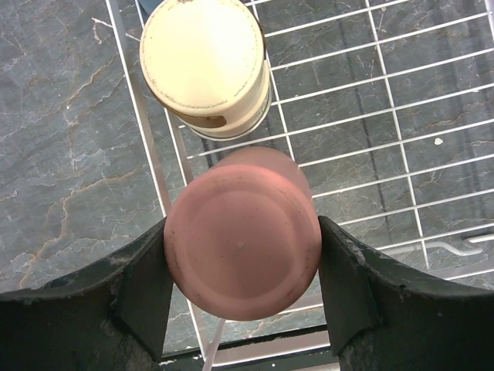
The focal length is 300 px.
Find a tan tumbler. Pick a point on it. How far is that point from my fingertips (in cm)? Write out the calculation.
Where the fingertips would meet: at (246, 224), depth ≈ 14.9 cm
Tan tumbler: at (242, 232), depth ≈ 10.9 cm
Forward = object depth - fingertip depth = 10.9 - 14.9 = -4.0 cm
Right of the fingertips ≈ -0.1 cm
Down from the fingertips ≈ -0.2 cm
Distance = sqrt(forward^2 + right^2 + down^2) = sqrt((-4.0)^2 + (-0.1)^2 + (-0.2)^2) = 4.0 cm
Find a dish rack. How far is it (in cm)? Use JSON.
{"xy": [282, 345], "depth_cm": 18.4}
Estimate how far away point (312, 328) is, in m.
0.287
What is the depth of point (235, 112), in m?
0.168
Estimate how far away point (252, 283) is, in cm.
10.9
